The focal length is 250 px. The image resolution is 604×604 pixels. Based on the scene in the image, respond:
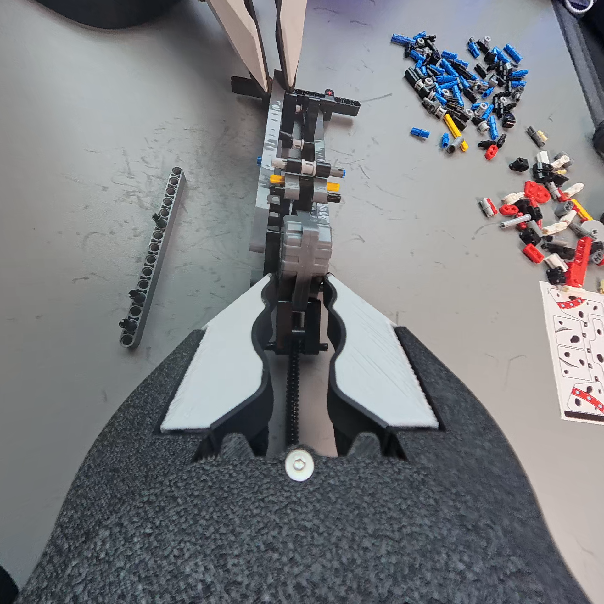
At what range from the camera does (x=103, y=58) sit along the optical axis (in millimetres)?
188

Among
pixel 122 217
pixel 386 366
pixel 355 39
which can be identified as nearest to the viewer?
pixel 386 366

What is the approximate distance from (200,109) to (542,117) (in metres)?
0.344

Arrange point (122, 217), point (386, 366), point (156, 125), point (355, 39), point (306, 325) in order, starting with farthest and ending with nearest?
point (355, 39), point (156, 125), point (122, 217), point (306, 325), point (386, 366)

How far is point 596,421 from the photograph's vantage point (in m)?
0.186

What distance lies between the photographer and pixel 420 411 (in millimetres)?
66

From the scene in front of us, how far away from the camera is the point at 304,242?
0.391ft

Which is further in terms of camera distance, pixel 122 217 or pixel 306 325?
pixel 122 217

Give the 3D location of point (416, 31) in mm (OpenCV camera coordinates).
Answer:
(121, -284, 266)

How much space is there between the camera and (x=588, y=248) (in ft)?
0.725

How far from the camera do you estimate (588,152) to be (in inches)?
10.52

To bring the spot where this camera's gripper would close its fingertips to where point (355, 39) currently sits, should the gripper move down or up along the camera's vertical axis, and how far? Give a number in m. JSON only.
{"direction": "up", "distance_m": 0.240}

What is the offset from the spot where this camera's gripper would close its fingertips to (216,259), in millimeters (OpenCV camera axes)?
(-56, -14, 14)

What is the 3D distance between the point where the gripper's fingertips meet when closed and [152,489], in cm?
11.9

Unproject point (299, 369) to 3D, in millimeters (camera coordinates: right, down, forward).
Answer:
(-2, 38, 145)

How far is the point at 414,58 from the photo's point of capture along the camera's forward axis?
0.254m

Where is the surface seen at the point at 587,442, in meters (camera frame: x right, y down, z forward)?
(0.204, 0.100, 0.181)

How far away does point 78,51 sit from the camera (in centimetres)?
18.6

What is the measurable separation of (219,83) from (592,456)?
0.393 meters

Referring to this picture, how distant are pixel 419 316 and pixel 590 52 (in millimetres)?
451

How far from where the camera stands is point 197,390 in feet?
0.233

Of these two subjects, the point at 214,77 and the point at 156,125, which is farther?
the point at 214,77

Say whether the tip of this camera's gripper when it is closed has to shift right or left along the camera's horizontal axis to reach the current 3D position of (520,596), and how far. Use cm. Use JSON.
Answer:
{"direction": "right", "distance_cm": 3.2}

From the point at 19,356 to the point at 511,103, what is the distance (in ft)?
1.459

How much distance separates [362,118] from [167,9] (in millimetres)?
184

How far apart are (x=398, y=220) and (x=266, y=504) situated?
0.203 m
